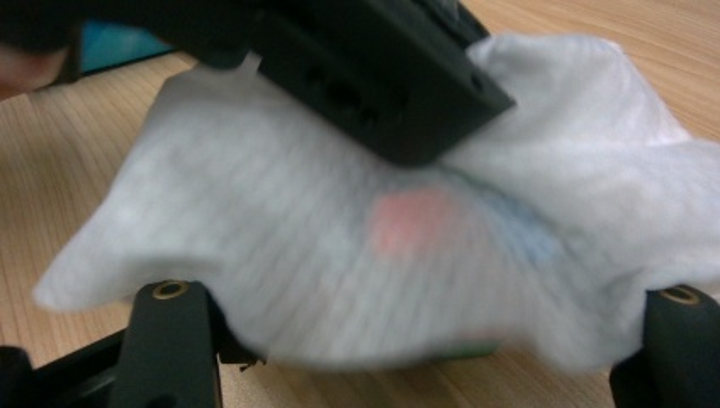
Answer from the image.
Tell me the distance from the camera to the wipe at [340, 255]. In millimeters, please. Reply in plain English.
From the lens, the wipe at [340, 255] is about 65 mm away.
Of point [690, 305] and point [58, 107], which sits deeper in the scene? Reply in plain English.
Between point [690, 305] and point [58, 107], the greater distance from the camera belongs to point [58, 107].
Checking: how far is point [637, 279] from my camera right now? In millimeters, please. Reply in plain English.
The depth of point [637, 279] is 63 mm.
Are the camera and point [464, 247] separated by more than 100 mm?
nope
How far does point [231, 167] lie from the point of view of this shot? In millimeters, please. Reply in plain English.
From where the picture was taken, point [231, 167] is about 63 mm away.
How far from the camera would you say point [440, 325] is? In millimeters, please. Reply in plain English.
Point [440, 325] sits 62 mm from the camera.
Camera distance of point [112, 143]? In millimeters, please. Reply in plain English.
From the look of it, point [112, 143] is 170 mm from the camera.
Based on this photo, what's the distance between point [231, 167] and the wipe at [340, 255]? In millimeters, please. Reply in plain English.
A string stretched from point [231, 167] to the wipe at [340, 255] would measure 24 mm.
